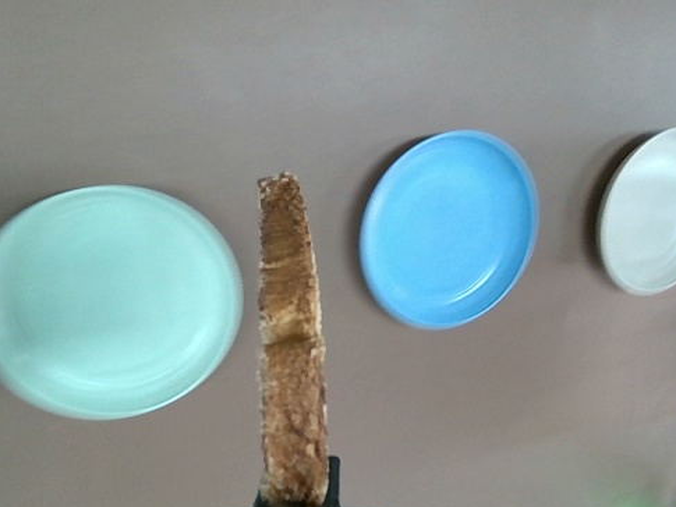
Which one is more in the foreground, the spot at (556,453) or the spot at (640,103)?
the spot at (640,103)
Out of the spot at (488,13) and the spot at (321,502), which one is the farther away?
the spot at (488,13)
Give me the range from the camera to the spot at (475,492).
~26.5 inches
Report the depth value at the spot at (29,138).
~16.1 inches
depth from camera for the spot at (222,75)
~17.7 inches
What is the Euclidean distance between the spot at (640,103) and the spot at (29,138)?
~24.3 inches
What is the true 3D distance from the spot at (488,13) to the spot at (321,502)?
~20.2 inches
